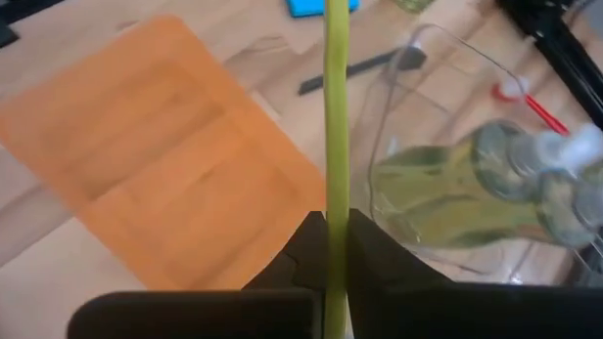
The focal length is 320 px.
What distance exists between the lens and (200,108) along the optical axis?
369 millimetres

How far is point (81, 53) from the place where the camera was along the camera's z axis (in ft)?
1.114

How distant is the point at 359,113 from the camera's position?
0.437 m

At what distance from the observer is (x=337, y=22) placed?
0.324ft

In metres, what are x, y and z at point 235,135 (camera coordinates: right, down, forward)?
(-0.078, -0.041, 0.376)

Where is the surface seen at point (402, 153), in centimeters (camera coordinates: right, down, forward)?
(11.0, -1.7, 34.4)

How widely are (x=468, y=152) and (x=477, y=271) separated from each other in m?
0.292

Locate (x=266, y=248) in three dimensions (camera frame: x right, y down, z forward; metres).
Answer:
(-0.040, 0.091, 0.362)

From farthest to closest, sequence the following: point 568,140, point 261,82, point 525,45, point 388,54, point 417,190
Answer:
point 525,45, point 388,54, point 261,82, point 417,190, point 568,140

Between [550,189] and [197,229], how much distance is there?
0.324m

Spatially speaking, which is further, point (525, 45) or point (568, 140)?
point (525, 45)

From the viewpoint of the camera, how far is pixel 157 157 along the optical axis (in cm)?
34.3

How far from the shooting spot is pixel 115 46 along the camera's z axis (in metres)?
0.352

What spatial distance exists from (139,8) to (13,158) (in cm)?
21.0

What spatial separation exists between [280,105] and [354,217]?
12.69 inches

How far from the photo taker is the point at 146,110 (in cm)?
34.9

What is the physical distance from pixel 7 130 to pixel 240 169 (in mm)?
227

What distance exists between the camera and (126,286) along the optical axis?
1.020 feet

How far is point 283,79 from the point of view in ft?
1.348

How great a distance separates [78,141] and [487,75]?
0.596 metres

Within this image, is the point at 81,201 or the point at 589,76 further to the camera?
the point at 589,76

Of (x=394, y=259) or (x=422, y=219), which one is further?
(x=422, y=219)

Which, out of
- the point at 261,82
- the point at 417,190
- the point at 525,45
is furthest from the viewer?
the point at 525,45
